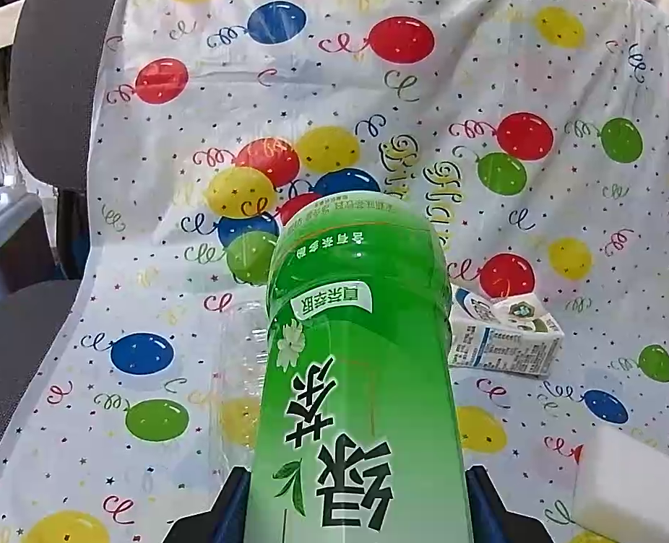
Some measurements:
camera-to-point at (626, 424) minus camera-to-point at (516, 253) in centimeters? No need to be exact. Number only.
-8
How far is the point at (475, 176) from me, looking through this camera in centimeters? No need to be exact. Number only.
34
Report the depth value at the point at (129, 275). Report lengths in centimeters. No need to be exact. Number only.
35
